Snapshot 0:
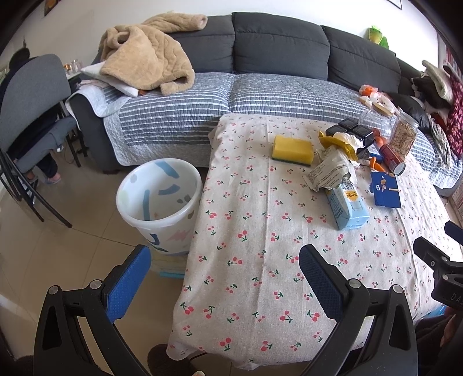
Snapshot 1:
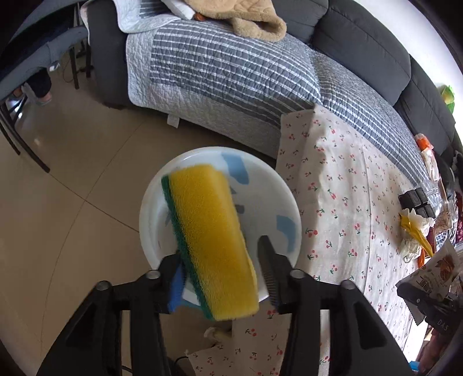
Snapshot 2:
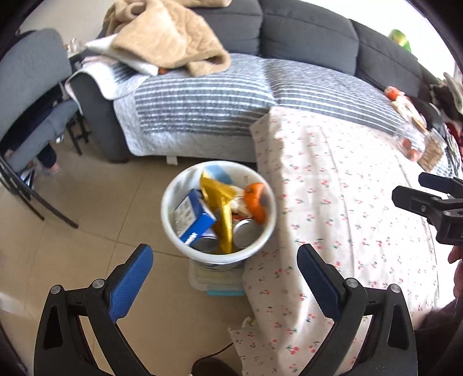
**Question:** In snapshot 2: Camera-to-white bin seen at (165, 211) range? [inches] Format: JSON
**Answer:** {"estimate_in": 10.3}

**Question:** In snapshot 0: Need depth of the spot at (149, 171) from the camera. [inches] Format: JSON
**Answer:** {"estimate_in": 15.5}

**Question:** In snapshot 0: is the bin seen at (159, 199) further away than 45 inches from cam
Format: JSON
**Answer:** {"estimate": false}

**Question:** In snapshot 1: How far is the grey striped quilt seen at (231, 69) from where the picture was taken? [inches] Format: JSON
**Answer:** {"estimate_in": 12.9}

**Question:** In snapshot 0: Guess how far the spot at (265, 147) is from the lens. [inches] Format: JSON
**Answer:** {"estimate_in": 15.1}

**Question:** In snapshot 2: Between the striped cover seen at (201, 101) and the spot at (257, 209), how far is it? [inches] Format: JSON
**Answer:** {"estimate_in": 14.2}

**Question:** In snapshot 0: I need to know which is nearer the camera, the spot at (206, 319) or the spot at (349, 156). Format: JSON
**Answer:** {"estimate": "spot at (206, 319)"}

